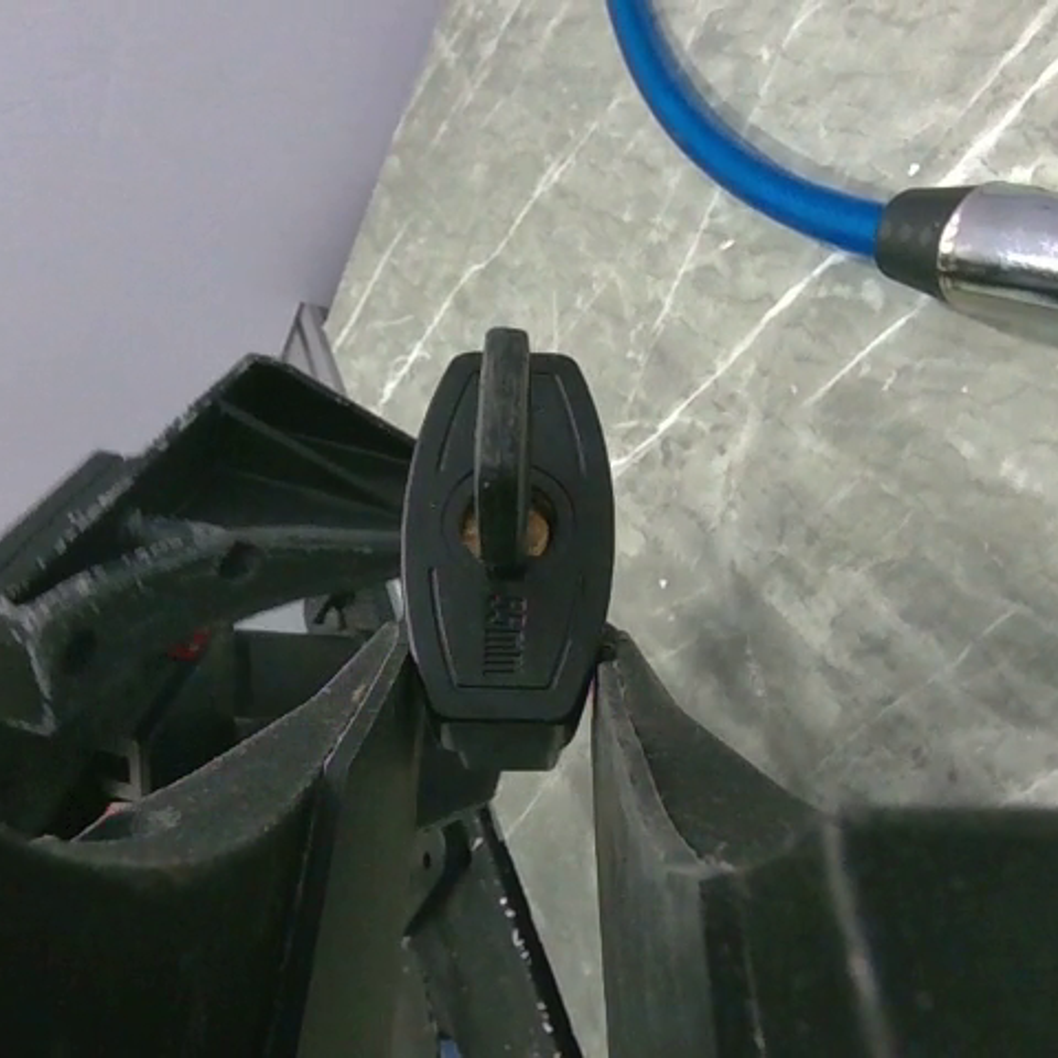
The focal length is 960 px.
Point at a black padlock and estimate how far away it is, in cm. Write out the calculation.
Position in the image: (505, 538)
Opposite edges: (508, 329), (508, 768)
Size in the image = 768 - 329 = 439 px
Actual size ≈ 5.9 cm
Depth = focal length × actual size / size in the image = 960 × 5.9 / 439 = 12.9 cm
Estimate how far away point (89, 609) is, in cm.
15.1
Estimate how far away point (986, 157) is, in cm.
20.5
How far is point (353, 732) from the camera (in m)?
0.097
